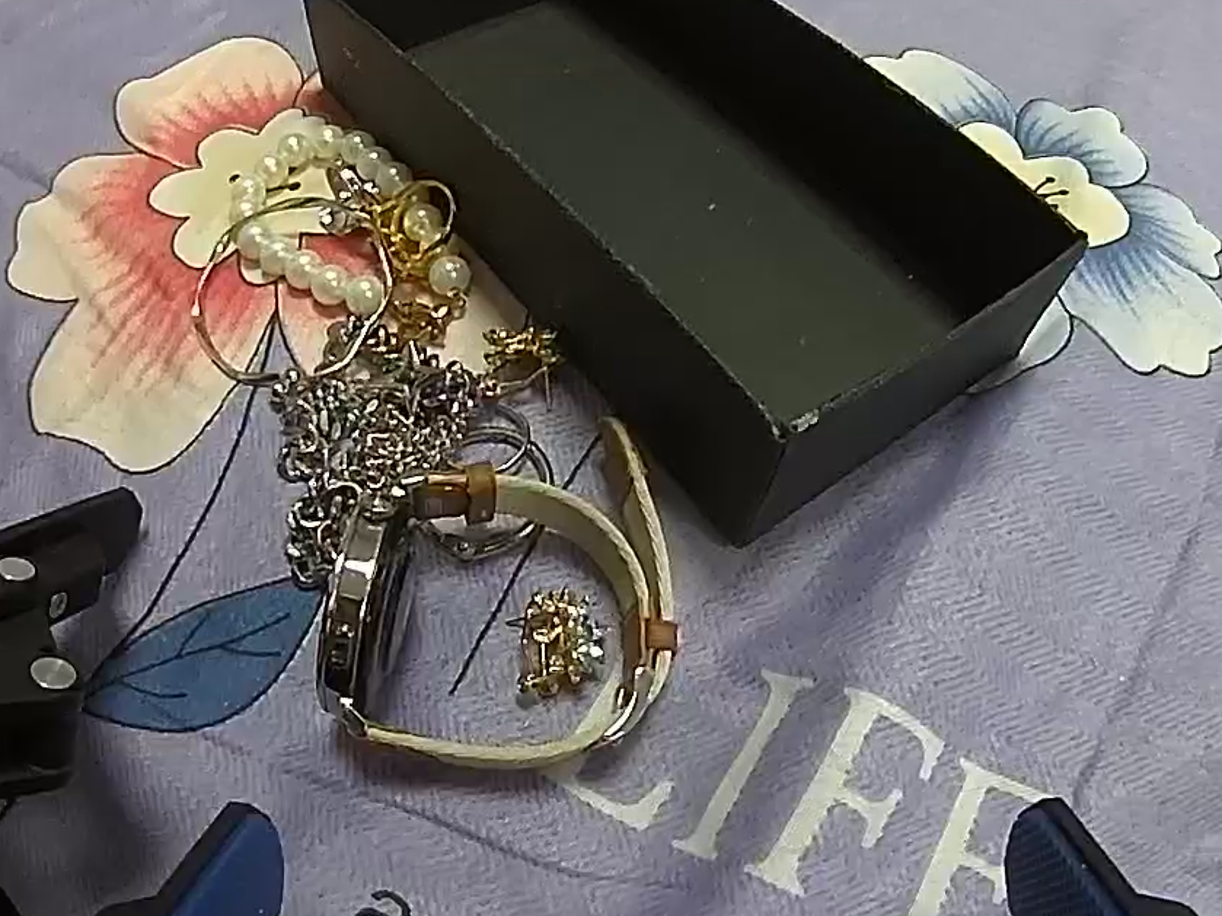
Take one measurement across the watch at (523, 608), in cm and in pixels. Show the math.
Real size ≈ 6.5 cm
Endpoints: (317, 674), (669, 563)
Size in the image = √((669 - 317)² + (674 - 563)²) = 369 px
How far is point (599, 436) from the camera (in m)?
0.19
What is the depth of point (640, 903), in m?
0.15
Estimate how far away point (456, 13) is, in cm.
24.3
